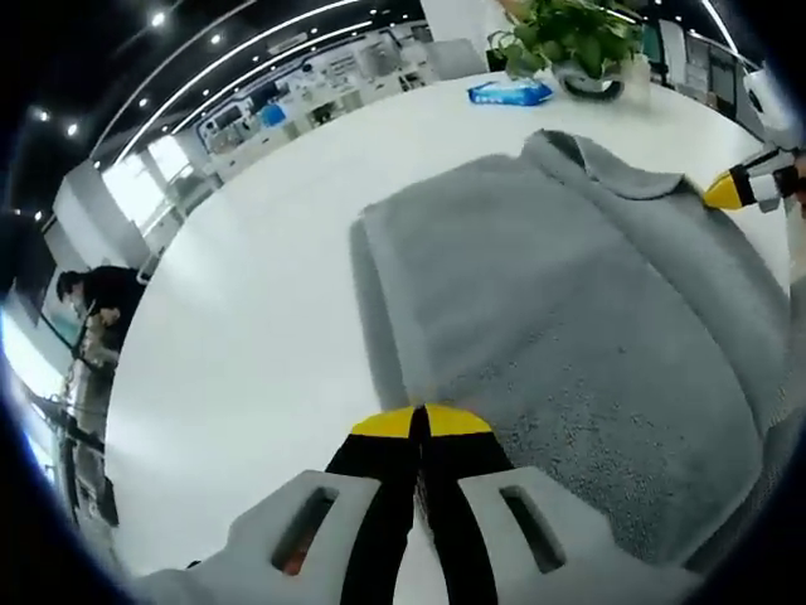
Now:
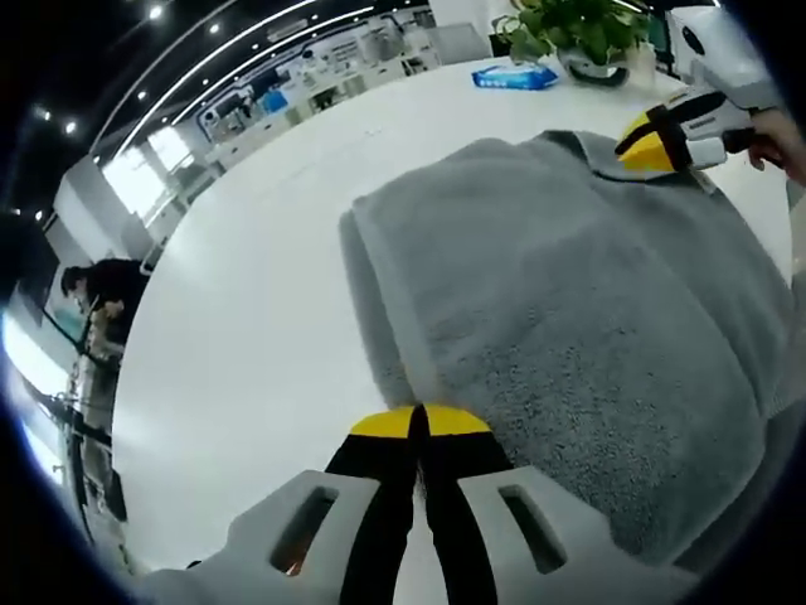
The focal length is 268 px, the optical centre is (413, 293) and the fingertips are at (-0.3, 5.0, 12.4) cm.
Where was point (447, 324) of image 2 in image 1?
[452, 335]
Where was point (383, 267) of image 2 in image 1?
[390, 276]
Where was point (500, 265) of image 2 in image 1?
[506, 280]
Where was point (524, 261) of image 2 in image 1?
[531, 277]
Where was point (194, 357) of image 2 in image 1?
[193, 367]
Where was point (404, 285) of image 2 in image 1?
[411, 294]
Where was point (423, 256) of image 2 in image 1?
[431, 267]
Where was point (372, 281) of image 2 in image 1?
[378, 289]
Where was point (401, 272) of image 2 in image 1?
[408, 282]
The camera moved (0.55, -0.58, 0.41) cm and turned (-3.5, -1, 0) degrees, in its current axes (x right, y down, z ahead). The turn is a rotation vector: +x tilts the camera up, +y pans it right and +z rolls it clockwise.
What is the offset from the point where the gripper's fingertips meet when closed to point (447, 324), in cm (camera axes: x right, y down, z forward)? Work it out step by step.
Same point in image 1: (452, 335)
Lens distortion: small
With the camera's turn undone = (452, 335) rotated by (3.5, 1, 0) degrees = (456, 318)
Shift in x = 456 - 447 = 9 px, too small to triangulate
Estimated depth ~ 14.0 cm
Right of the camera = (x - centre x) * depth / focal length = (447 - 413) * 14.0 / 268 = 1.8 cm
Down from the camera = (y - centre y) * depth / focal length = (324 - 293) * 14.0 / 268 = 1.6 cm
From the fingertips = (right, down, depth) - fingertips = (1.8, 1.6, 14.0) - (-0.3, 5.0, 12.4) = (2.1, -3.4, 1.6) cm
Between the fingers? no
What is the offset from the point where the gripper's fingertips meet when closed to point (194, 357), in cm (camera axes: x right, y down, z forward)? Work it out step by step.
Same point in image 1: (193, 367)
Lens distortion: too large to triangulate
Estimated depth ~ 21.0 cm
Right of the camera ~ -23.6 cm
Down from the camera ~ 6.9 cm
From the fingertips = (right, down, depth) - fingertips = (-23.6, 6.9, 21.0) - (-0.3, 5.0, 12.4) = (-23.3, 1.9, 8.6) cm
Between the fingers? no
